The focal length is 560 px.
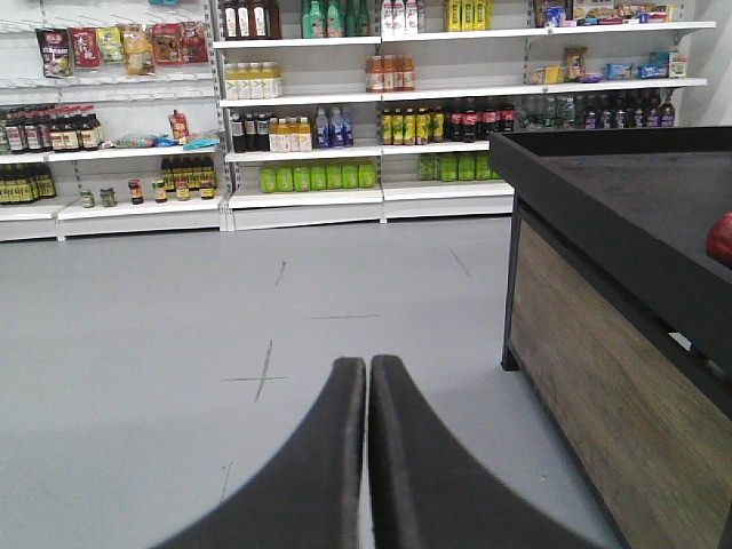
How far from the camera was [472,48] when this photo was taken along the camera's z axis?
3.200 meters

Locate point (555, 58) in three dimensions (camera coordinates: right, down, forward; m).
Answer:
(1.093, -1.132, 3.249)

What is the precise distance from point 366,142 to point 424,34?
26.85 inches

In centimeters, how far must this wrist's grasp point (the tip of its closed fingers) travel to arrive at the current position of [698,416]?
85.4

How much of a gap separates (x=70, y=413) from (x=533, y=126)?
275.4cm

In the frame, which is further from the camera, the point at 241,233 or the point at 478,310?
the point at 241,233

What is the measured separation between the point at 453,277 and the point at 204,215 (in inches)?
55.87

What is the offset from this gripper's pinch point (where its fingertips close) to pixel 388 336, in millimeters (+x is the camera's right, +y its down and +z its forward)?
(91, 264, 1961)

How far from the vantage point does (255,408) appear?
168.9cm

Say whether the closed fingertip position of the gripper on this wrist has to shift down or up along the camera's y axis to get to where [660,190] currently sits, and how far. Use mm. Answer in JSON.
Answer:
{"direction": "up", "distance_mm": 145}

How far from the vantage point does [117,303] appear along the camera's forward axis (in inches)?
90.30

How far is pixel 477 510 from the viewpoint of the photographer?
0.066 meters

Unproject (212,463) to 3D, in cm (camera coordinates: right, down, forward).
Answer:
(-39.3, 53.8, 148.2)

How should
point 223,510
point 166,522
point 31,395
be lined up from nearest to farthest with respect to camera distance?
point 223,510
point 166,522
point 31,395

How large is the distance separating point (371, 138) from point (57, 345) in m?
2.028

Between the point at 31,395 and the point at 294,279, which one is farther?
the point at 294,279

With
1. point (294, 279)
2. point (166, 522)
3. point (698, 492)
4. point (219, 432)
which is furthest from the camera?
point (294, 279)

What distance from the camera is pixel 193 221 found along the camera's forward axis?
3103 millimetres

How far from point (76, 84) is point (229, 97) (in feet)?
2.947

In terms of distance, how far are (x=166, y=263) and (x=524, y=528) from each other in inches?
108.86

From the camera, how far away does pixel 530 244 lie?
146.0cm

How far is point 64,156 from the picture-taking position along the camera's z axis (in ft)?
9.816

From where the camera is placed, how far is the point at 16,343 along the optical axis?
201.3cm

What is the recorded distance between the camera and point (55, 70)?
3.065 metres

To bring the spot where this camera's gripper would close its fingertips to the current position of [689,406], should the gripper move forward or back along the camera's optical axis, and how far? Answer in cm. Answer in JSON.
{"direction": "forward", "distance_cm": 69.8}

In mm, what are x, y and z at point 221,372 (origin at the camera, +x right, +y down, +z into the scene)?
(-472, 383, 1886)

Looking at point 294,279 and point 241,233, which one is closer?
point 294,279
